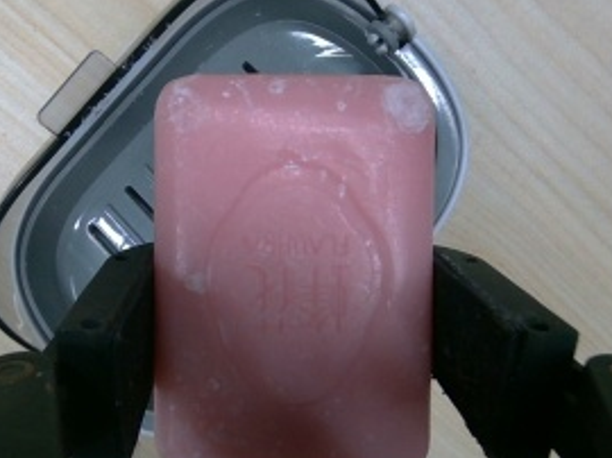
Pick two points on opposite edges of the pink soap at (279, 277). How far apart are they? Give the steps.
Actual span ≈ 4.9 cm
Edge pixels: (157, 277), (431, 277)
Apparent span = 431 - 157 = 274 px
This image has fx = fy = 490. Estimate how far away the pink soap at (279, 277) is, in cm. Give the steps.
Distance from the camera = focal length × actual span / apparent span = 490 × 4.9 / 274 = 8.8 cm
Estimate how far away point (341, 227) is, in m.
0.084
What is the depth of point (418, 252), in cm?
8.6
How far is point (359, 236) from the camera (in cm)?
8.5
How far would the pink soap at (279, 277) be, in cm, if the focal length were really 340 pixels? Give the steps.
Distance from the camera = focal length × actual span / apparent span = 340 × 4.9 / 274 = 6.1 cm
